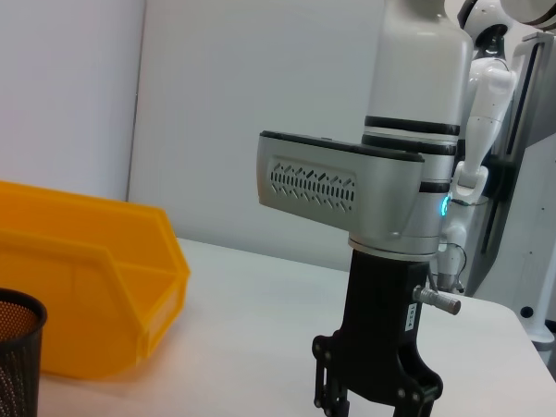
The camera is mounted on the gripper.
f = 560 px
<question>Quick one: depth of the point at (303, 344)?</question>
<answer>Its depth is about 57.9 cm.</answer>
<question>distance from camera to the point at (421, 245)?</question>
<answer>I'd say 31.6 cm.</answer>
<question>Camera-to-point at (334, 136) range?</question>
<answer>Close to 83.0 cm.</answer>
